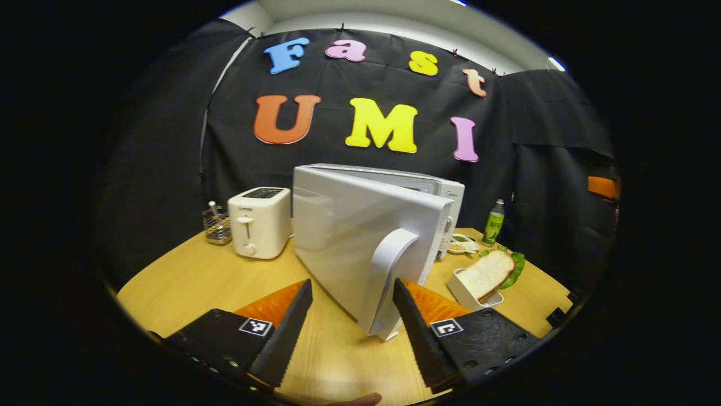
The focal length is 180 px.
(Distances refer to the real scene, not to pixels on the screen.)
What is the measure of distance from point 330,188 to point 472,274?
13.43 inches

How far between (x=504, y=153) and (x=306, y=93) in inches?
45.09

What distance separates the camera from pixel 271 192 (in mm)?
444

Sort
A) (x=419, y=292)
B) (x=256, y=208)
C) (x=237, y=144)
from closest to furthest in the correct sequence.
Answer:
1. (x=419, y=292)
2. (x=256, y=208)
3. (x=237, y=144)

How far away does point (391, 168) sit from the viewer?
794 millimetres

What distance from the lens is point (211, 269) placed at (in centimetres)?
27.6

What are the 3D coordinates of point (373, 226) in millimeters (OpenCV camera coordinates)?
(15, 22, 172)

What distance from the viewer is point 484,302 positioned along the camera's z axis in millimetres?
252

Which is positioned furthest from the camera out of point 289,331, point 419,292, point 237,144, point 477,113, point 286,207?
point 477,113

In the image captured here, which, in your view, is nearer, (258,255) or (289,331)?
(289,331)

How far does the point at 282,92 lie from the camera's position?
617 millimetres

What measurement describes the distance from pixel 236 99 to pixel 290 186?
1.934 ft

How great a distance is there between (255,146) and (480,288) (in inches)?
36.31

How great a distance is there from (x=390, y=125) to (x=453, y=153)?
1.190 ft

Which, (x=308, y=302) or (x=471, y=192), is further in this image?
(x=471, y=192)

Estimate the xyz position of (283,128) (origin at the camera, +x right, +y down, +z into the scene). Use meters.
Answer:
(-0.325, -0.381, 0.663)

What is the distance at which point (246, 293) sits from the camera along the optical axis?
245 mm

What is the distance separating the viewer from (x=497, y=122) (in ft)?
2.364

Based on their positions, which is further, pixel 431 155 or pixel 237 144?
pixel 431 155

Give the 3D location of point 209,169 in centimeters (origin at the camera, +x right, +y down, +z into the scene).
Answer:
(-70.3, -19.9, 61.7)

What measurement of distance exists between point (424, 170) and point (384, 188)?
73.9 cm

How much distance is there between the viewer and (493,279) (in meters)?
0.253

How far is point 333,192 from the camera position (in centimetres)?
22.3
